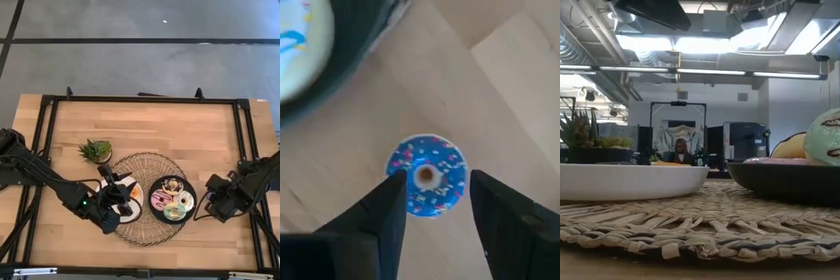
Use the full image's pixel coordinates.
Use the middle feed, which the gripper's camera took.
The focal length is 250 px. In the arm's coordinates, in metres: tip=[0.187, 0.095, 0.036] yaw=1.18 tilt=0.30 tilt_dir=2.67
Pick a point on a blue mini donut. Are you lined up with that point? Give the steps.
Blue mini donut: pixel (426, 175)
Spot straight below the gripper: (438, 167)
Offset right in the image ≈ -0.007 m
Offset up in the image ≈ -0.005 m
Image right, in the arm's axes = (cos(yaw), sin(yaw)) = (cos(1.18), sin(1.18)) = (0.381, 0.925)
Image up, in the arm's axes = (-sin(yaw), cos(yaw)) = (-0.925, 0.381)
Move = offset right × image right + offset up × image up = -0.007 × (0.381, 0.925) + (-0.005) × (-0.925, 0.381) = (0.002, -0.008) m
Target = tip + move = (0.187, 0.095) + (0.002, -0.008) = (0.189, 0.087) m
Length of the move = √(0.002² + (-0.008)²) = 0.008 m
Lined up (within 0.02 m)? 0.008 < 0.02, so yes
